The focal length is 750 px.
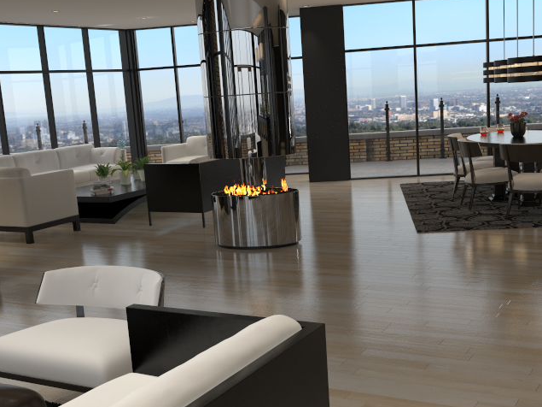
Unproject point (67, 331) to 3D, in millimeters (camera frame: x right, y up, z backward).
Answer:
(-969, -607, -3557)

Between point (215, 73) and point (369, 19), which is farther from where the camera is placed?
point (369, 19)

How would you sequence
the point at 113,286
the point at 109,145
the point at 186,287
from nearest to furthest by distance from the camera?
the point at 113,286 → the point at 186,287 → the point at 109,145

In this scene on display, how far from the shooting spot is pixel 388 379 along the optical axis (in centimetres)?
388

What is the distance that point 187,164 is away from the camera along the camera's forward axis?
28.6 ft

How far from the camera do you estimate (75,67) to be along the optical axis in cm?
1251

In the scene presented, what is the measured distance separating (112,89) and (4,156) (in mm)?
2972

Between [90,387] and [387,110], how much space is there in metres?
9.51

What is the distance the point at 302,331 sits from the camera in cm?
240

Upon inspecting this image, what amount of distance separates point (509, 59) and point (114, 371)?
20.6 ft

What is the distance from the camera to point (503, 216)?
318 inches

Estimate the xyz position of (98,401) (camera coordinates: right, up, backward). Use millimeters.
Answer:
(-587, -673, -2538)

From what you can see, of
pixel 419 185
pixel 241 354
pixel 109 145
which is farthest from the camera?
pixel 109 145

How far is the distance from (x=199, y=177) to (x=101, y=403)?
6.22 metres

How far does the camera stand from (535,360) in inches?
158

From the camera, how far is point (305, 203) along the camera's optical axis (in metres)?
10.0

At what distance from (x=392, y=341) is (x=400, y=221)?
12.9 feet

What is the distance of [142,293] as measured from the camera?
373cm

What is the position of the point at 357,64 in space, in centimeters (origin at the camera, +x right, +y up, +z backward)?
(136, 218, -1202)

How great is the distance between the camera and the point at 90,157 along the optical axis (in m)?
12.3

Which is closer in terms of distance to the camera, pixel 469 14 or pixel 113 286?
pixel 113 286

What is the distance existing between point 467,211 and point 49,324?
19.3ft

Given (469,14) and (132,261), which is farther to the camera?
(469,14)
